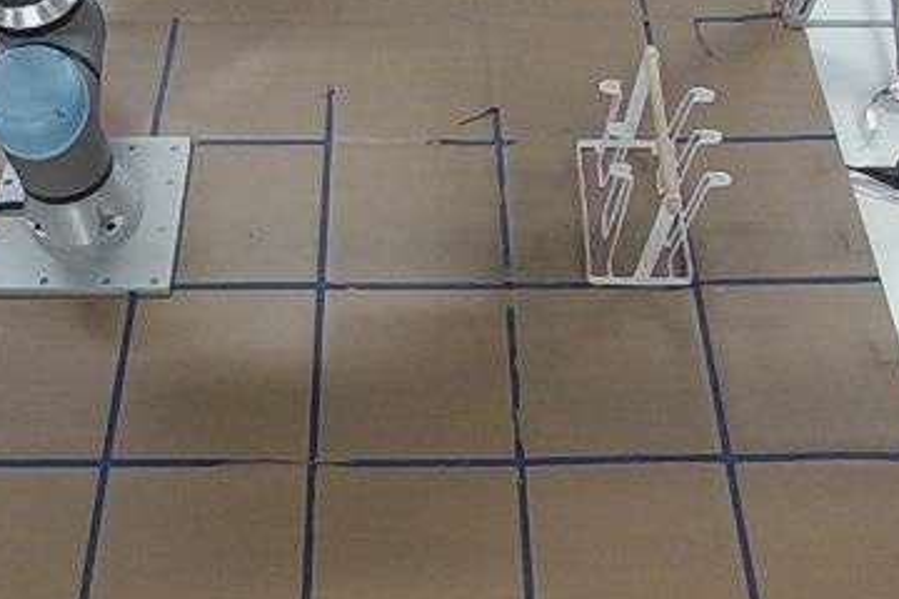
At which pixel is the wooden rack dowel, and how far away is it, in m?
(668, 178), 1.041 m
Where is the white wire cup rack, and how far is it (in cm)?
(638, 208), 122.5 cm
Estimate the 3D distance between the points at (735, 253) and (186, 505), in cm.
75.3
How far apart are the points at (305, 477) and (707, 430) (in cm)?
47.0
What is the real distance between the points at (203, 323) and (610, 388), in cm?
50.8
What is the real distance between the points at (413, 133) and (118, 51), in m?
0.473
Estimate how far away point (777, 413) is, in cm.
108.6
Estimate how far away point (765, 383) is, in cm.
110.6
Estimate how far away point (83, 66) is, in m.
1.092
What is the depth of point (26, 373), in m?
1.120
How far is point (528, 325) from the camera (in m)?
1.146
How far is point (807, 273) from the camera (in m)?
1.180
